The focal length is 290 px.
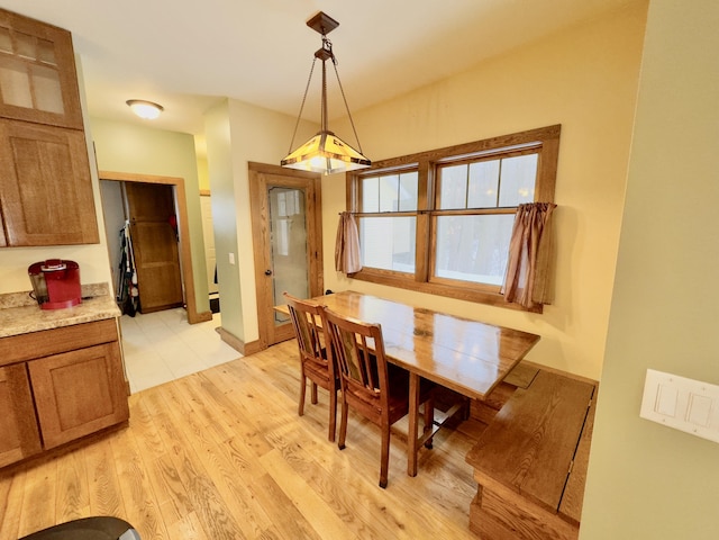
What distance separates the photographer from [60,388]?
183 cm

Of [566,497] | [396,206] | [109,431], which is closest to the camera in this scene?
[566,497]

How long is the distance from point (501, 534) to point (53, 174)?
3.33 metres

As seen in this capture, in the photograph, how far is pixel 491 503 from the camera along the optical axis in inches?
53.2

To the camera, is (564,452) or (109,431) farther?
(109,431)

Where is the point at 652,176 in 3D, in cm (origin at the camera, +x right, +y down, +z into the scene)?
(64, -21, 63)

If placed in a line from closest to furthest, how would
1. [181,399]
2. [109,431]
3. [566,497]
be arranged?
[566,497] < [109,431] < [181,399]

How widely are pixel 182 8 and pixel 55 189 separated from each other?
1.43 m

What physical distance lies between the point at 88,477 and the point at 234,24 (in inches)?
116

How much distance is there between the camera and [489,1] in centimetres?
169

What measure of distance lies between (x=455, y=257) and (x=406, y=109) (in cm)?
152

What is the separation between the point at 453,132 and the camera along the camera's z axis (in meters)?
2.52

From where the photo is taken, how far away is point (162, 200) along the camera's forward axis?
485 centimetres

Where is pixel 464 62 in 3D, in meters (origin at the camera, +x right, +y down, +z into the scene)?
(0.83, -1.64, 2.29)

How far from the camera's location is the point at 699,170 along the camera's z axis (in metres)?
0.58

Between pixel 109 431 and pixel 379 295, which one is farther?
pixel 379 295

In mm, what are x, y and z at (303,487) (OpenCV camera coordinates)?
(-322, 1258, 1675)

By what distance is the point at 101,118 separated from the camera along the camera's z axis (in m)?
3.35

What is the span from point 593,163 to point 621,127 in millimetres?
224

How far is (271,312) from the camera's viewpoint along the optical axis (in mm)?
3451

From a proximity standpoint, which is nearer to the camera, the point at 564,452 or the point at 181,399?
the point at 564,452

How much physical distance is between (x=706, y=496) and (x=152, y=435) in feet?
9.11

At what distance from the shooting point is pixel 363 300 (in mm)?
2820
